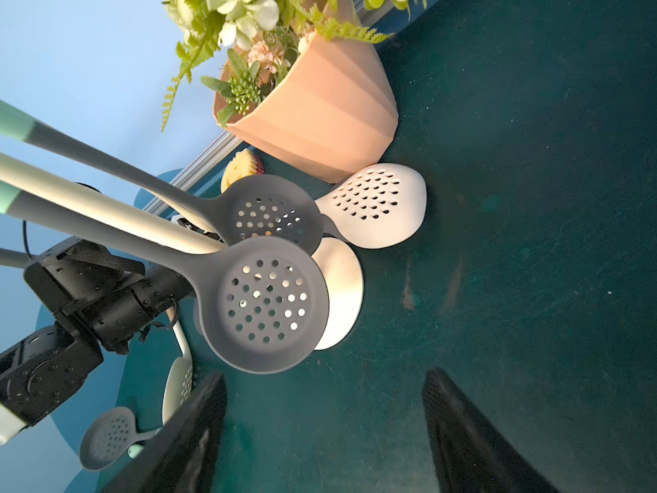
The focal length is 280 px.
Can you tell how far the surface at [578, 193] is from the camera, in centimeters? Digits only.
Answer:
24
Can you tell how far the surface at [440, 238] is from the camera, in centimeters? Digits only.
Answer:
30
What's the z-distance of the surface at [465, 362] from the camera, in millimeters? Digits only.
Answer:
257
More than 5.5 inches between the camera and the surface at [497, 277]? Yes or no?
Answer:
Yes
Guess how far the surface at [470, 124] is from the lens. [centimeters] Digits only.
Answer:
32
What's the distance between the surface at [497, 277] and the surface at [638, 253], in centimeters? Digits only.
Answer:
9
